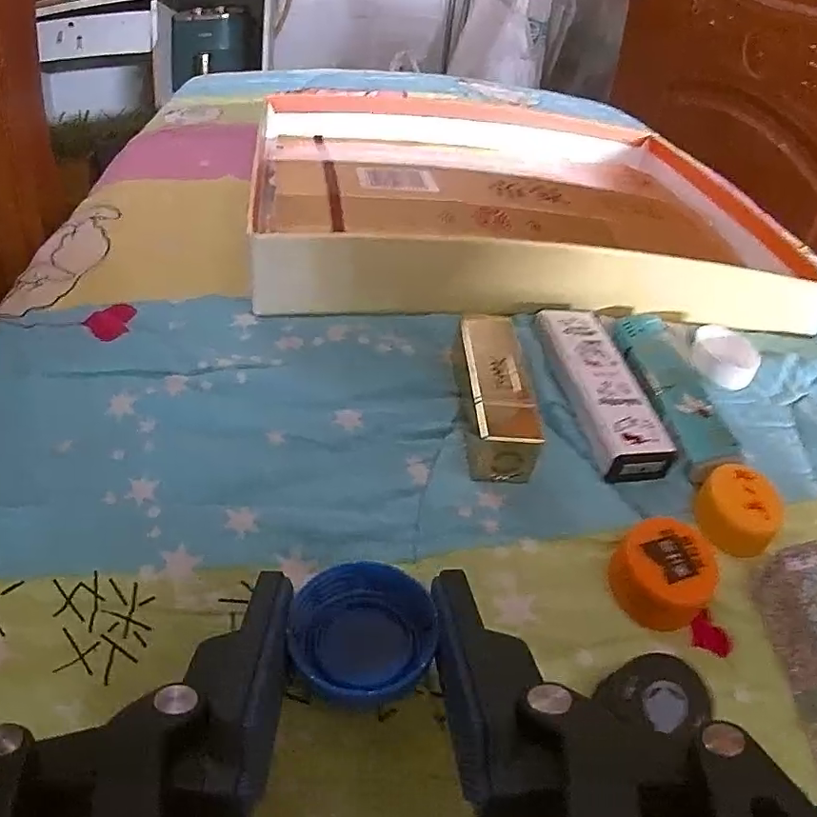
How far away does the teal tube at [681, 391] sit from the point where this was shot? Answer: 189 millimeters.
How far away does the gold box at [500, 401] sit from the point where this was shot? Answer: 168 millimeters.
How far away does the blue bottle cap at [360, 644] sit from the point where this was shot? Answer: 113 millimeters.
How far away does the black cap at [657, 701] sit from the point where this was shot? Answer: 109 millimeters.
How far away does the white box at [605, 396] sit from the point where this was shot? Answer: 182 millimeters.
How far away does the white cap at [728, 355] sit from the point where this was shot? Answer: 208 millimeters.
